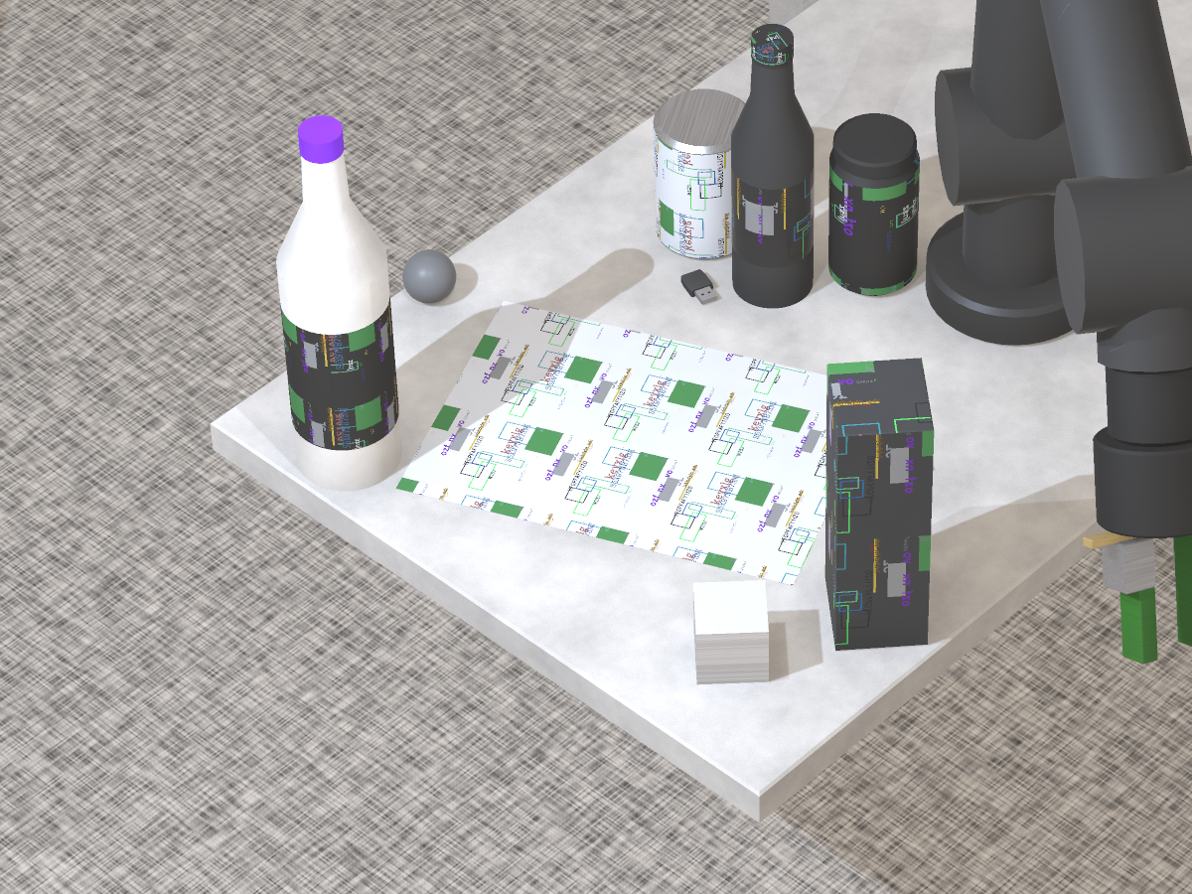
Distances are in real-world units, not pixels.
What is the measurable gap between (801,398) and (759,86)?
0.229 m

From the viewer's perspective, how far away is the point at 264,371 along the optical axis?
15.100 ft

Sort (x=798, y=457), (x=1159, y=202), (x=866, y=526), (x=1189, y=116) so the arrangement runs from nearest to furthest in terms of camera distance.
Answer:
1. (x=1159, y=202)
2. (x=866, y=526)
3. (x=798, y=457)
4. (x=1189, y=116)

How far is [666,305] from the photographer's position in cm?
344.9

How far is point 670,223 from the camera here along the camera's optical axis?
346.9 centimetres

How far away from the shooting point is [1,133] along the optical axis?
4.877m

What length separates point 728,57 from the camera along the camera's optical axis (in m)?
4.935

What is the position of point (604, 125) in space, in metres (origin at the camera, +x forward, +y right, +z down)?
(4.860, 0.009, -0.333)

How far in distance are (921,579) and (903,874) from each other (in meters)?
1.004

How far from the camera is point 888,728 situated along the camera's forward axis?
4235 millimetres

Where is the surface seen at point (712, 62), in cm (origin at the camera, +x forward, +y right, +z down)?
(493.0, 12.3, -40.5)

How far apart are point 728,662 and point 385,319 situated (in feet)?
1.115

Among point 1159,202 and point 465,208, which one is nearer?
point 1159,202

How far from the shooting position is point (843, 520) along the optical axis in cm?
310.4

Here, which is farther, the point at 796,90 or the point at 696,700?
the point at 796,90

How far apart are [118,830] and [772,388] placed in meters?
1.038

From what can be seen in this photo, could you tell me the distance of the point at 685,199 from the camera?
3.442 metres
